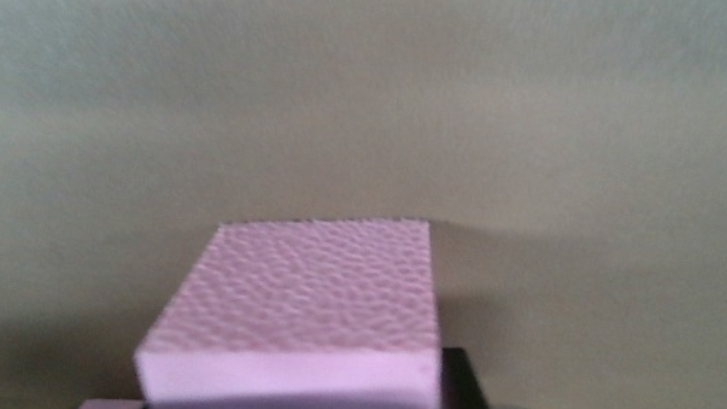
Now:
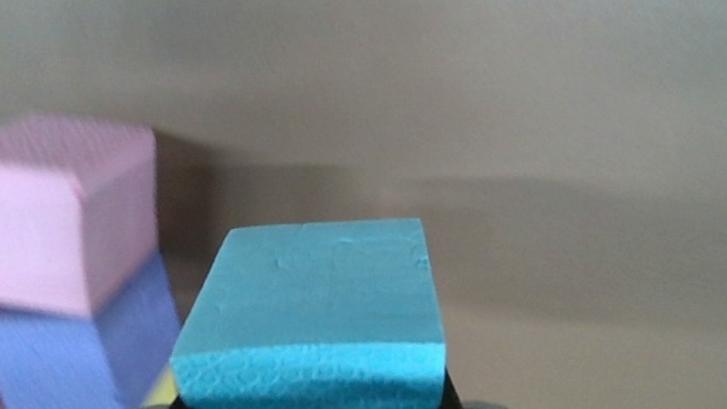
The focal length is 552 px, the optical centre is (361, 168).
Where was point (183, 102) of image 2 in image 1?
[507, 179]
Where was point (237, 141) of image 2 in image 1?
[592, 231]
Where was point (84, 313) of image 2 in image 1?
out of view
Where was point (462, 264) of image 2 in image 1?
out of view
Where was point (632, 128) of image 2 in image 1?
out of view
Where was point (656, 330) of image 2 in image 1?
out of view
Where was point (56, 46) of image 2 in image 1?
[290, 106]
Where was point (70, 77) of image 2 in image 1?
[312, 154]
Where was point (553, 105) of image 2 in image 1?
out of view
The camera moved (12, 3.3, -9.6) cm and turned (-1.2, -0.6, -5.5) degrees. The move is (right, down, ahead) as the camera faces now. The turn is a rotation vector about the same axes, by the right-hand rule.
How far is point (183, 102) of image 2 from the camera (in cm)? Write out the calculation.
Same point in image 1: (507, 179)
Lens distortion: small
Corrected for the turn = (507, 179) rotated by (1.2, 0.6, 5.5) degrees = (512, 182)
Disparity in x = 512 - 183 = 329 px
Pixels from centre = 512 - 361 = 151 px
Depth = (focal length · move right - pixels from centre · move ahead) / disparity = (552 · 12 - 151 · (-9.6)) / 329 = (6624 - (-1449.6)) / 329 = 8073.6 / 329 = 24.5 cm
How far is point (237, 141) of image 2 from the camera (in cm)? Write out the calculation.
Same point in image 1: (592, 231)
Lens distortion: small
Corrected for the turn = (592, 231) rotated by (1.2, 0.6, 5.5) degrees = (592, 242)
Disparity in x = 592 - 237 = 355 px
Pixels from centre = 592 - 361 = 231 px
Depth = (focal length · move right - pixels from centre · move ahead) / disparity = (552 · 12 - 231 · (-9.6)) / 355 = (6624 - (-2217.6)) / 355 = 8841.6 / 355 = 24.9 cm
